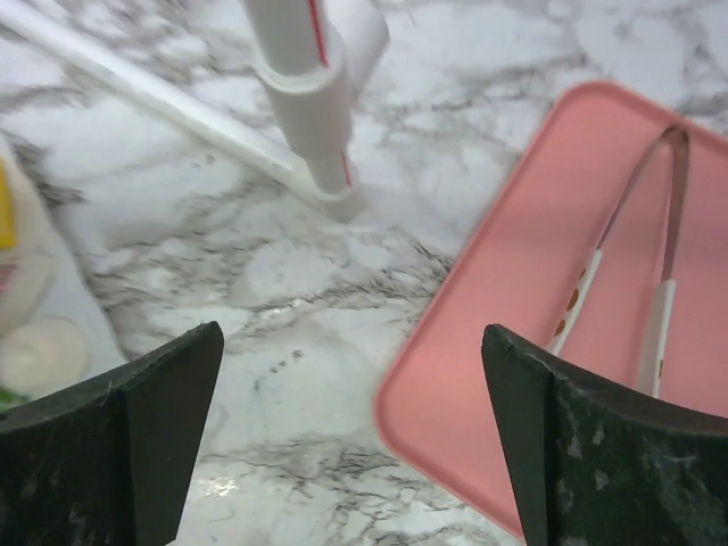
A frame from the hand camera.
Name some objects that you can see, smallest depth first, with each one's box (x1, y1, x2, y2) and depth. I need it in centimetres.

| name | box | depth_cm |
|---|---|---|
| white stand | [0, 0, 389, 221] | 16.0 |
| pink tray | [375, 83, 728, 536] | 31.6 |
| metal tongs | [549, 125, 689, 397] | 32.5 |

